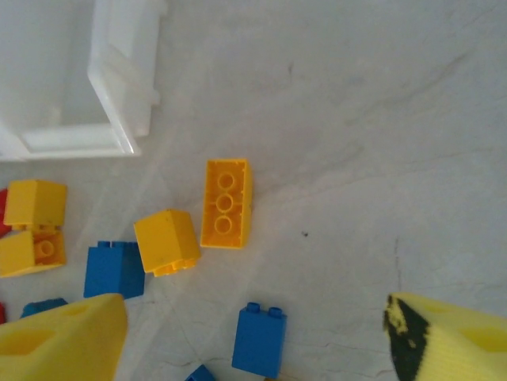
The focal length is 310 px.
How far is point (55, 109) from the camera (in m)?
0.298
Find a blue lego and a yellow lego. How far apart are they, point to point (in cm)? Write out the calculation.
Blue lego: at (261, 329), depth ≈ 21.0 cm
Yellow lego: at (227, 196), depth ≈ 23.0 cm
Offset in the image plane ≈ 9.3 cm
Depth offset = 23.0 − 21.0 = 2.0 cm
Total distance = √(offset in the image plane² + depth offset²) = √(9.3² + 2.0²) = 9.5 cm
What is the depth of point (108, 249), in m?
0.234
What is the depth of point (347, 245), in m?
0.218
